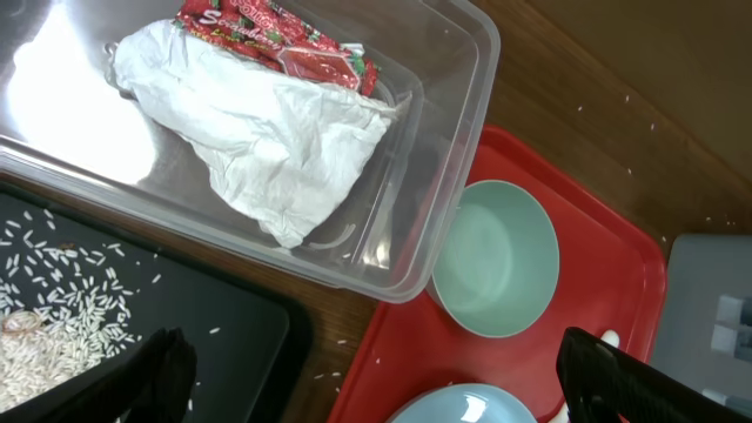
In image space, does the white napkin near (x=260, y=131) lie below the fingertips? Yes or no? No.
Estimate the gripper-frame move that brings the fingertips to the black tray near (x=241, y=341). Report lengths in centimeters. Left 9.3 centimeters, down 12.4 centimeters, forward 12.6 centimeters.
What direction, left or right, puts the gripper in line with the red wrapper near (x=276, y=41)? Left.
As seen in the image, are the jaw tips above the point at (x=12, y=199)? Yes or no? No.
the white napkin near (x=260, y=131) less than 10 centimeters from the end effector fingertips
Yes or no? No.
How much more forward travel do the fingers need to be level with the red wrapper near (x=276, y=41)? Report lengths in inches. ~8.6 inches.
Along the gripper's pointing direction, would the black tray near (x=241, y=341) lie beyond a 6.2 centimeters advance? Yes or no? Yes.
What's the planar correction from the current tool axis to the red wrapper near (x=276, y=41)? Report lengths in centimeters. Left 6.9 centimeters, up 6.3 centimeters.
